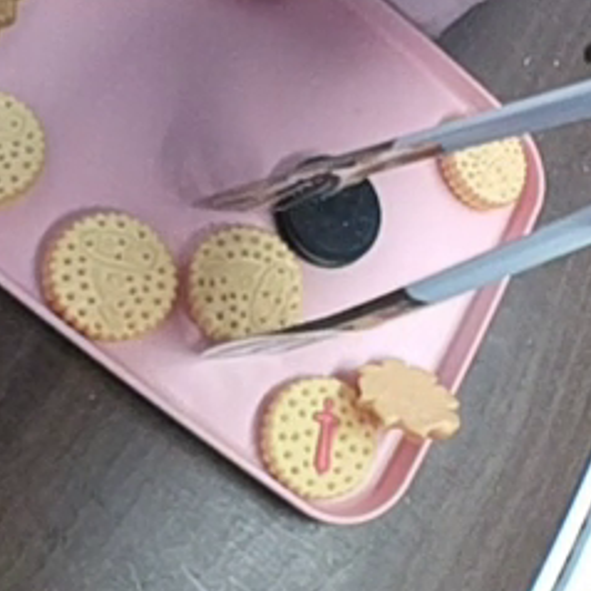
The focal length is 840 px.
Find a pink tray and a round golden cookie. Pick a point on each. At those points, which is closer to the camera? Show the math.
Pink tray: at (172, 83), depth ≈ 34.0 cm
Round golden cookie: at (108, 269), depth ≈ 29.9 cm
Depths: 29.9 < 34.0
Closer: round golden cookie
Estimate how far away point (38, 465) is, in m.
0.283
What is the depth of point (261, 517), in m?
0.307
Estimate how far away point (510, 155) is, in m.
0.387
